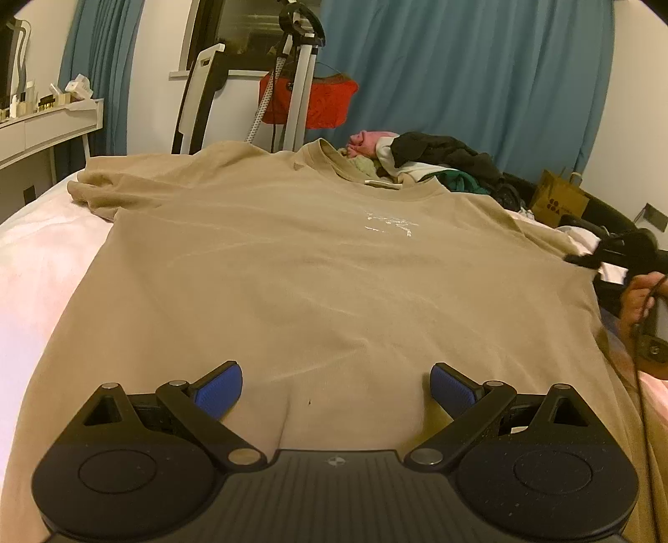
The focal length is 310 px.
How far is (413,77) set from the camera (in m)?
1.162

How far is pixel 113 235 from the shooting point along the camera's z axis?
0.681 ft

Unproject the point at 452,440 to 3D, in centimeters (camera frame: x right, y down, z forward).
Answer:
(2.7, 3.6, 6.4)

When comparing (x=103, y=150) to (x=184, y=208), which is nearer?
(x=184, y=208)

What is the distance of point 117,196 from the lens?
0.831 ft

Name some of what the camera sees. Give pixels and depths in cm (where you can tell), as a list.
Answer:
- tan T-shirt (292, 267)
- white shelf (46, 121)
- garment steamer stand (301, 75): 72.2 cm
- pale sheet (38, 267)
- paper bag (557, 201): 126.0 cm

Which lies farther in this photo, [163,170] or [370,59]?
[370,59]

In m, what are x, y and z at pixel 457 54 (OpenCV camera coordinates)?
(0.565, -1.113, 1.082)

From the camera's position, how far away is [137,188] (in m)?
0.276

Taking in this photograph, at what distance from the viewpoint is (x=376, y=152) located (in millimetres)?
1100

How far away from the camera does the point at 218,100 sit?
1.205 metres

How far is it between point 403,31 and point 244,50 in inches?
30.81

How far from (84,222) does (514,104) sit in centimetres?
176.0

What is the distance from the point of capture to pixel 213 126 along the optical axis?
4.178 ft

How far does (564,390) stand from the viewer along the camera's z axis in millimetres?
74

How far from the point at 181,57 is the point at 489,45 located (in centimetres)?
152.3

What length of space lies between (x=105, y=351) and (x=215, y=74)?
937mm

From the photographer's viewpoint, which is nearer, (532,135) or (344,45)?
(344,45)
